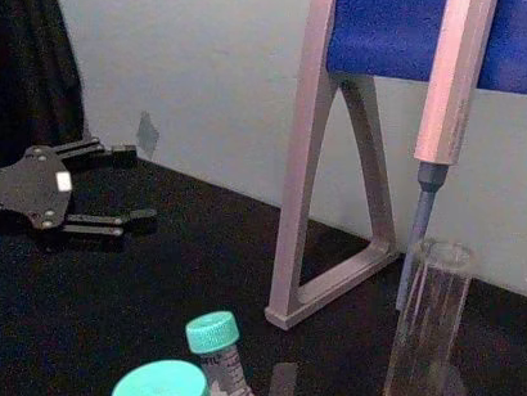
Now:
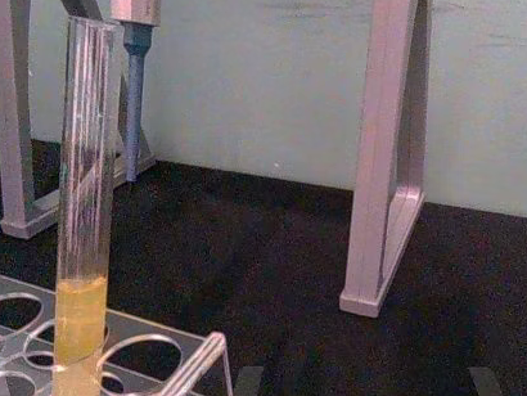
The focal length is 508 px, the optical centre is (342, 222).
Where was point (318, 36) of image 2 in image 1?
out of view
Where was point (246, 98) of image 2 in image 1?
[506, 209]
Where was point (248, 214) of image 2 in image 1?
[498, 341]
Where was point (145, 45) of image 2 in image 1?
[439, 183]
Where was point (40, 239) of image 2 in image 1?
[296, 331]
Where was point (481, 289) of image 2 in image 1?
out of view
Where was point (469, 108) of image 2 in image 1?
out of view
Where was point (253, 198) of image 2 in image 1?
[502, 319]
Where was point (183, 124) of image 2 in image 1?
[432, 222]
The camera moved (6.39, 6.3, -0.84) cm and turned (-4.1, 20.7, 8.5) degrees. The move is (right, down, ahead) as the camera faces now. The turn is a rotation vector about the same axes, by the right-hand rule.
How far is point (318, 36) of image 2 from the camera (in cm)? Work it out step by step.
Same point in image 1: out of view, so can't triangulate
Estimated depth ≈ 43.2 cm
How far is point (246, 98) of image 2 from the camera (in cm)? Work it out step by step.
Same point in image 1: (506, 209)
Lens distortion: small
Corrected for the turn = (506, 209) rotated by (4.1, -20.7, -8.5) degrees = (312, 164)
Parallax in x = 312 - 246 = 66 px
Pixels from centre = 312 - 342 = -30 px
Depth = (focal length · move right - pixels from centre · move ahead) / parallax = (508 · 6.39 - (-30) · (-0.84)) / 66 = (3246.12 - 25.2) / 66 = 3220.92 / 66 = 48.8 cm
